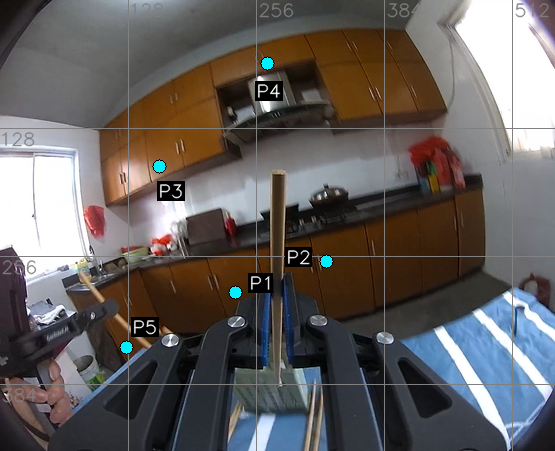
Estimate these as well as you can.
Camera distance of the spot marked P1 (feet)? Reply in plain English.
Judging by eye, the spot marked P1 is 5.1 feet from the camera.

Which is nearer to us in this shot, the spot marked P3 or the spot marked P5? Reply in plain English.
Of the spot marked P3 and the spot marked P5, the lower depth value goes to the spot marked P5.

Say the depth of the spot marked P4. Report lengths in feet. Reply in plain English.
Looking through the camera, the spot marked P4 is about 4.8 feet away.

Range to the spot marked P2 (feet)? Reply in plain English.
The spot marked P2 sits 4.7 feet from the camera.

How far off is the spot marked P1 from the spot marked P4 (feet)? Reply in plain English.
The real-world distance between the spot marked P4 and the spot marked P1 is approximately 6.3 feet.

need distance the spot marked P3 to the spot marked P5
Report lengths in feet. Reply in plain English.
The spot marked P3 and the spot marked P5 are 5.4 feet apart.

